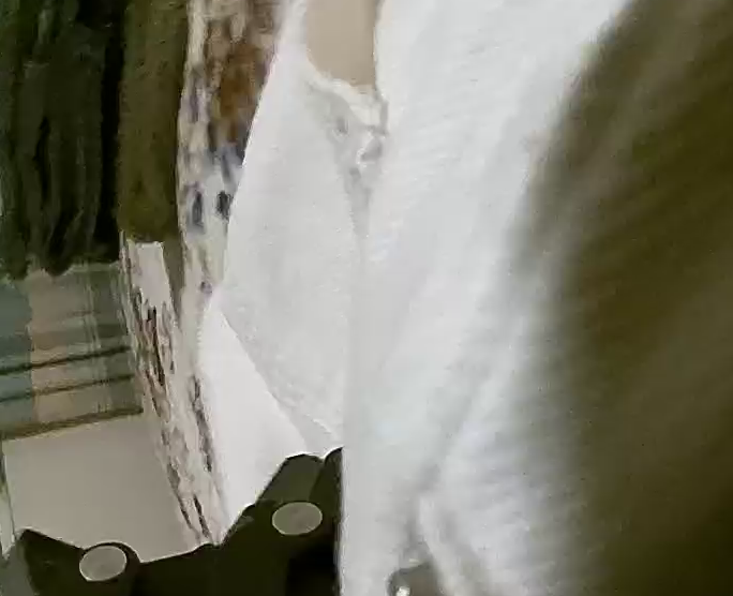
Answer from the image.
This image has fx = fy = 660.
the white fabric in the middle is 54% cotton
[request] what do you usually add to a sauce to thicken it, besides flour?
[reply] cornstarch
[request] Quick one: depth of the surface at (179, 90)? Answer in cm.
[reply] ~51.9 cm
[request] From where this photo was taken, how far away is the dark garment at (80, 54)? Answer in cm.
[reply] ~47.1 cm
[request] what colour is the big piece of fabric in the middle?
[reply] it's white.
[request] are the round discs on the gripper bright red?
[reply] no, the round discs on it are silvery grey.
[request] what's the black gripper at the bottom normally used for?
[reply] grabbing and holding things
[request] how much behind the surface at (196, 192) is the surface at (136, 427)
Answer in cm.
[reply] ~134.5 cm
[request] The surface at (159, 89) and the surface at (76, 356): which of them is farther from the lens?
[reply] The surface at (76, 356)
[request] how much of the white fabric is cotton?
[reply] 54%
